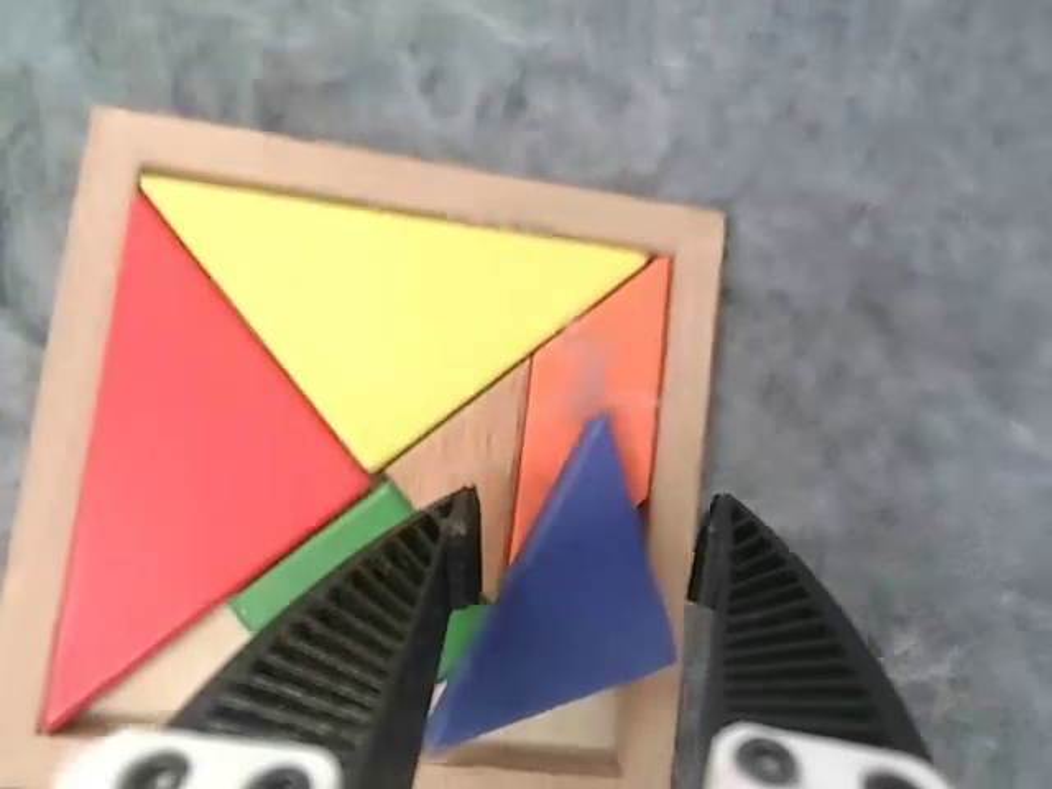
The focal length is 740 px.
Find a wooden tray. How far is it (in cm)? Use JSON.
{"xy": [411, 163], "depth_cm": 15.0}
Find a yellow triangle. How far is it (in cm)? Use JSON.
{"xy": [395, 314], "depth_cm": 14.7}
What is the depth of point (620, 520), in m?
0.141
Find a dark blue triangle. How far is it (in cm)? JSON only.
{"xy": [567, 609], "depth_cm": 13.8}
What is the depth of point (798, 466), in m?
0.160
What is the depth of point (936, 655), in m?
0.159
